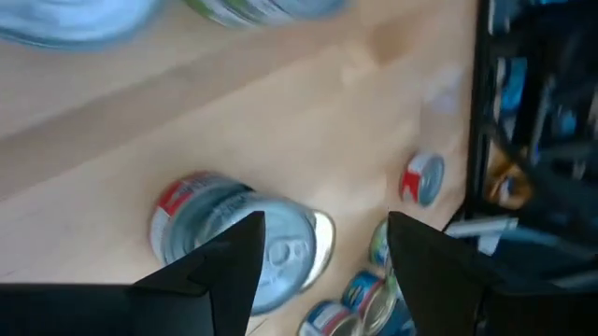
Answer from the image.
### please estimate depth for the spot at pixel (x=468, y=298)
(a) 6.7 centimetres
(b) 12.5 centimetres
a

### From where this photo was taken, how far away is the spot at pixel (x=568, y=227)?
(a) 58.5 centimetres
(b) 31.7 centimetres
a

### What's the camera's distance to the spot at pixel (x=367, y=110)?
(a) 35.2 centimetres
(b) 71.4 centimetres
a

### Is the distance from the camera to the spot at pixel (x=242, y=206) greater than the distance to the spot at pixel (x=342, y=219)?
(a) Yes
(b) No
b

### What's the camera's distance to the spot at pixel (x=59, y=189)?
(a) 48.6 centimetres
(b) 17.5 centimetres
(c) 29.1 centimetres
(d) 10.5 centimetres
b

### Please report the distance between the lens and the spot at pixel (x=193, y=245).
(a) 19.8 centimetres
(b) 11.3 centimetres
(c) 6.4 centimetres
a

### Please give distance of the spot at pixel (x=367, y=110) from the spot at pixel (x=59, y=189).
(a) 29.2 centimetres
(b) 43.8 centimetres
a

